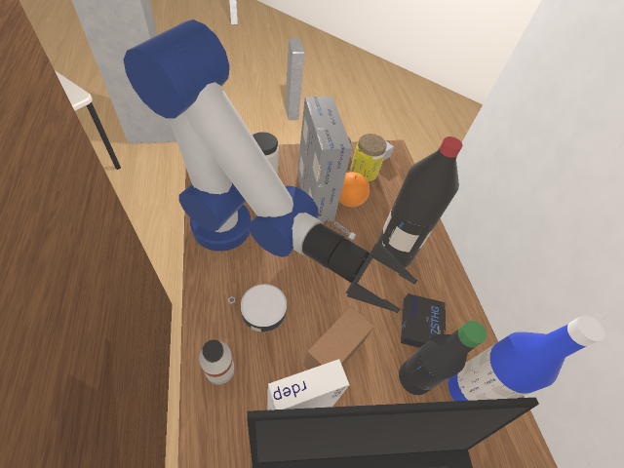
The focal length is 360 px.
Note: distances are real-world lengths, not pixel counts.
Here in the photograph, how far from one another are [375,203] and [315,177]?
22.6 centimetres

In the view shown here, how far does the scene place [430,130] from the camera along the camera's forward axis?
2578 mm

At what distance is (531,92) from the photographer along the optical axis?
0.831m

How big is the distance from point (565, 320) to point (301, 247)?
0.612 m

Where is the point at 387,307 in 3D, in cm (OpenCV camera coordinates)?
(12.6, 12.3, 60.4)

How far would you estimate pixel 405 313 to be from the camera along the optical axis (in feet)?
2.305

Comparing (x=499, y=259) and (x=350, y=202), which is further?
(x=499, y=259)

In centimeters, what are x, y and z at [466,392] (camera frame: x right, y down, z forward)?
(25.4, 26.0, 59.4)

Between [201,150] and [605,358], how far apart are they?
0.854 meters

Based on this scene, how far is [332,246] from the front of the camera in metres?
0.635

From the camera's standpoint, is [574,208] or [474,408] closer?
[474,408]

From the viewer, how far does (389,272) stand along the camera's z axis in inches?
30.50

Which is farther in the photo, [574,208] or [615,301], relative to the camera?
[574,208]

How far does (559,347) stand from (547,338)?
1.8cm

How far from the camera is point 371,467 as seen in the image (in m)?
0.555

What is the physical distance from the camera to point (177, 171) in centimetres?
210.6

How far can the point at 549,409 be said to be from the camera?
859mm
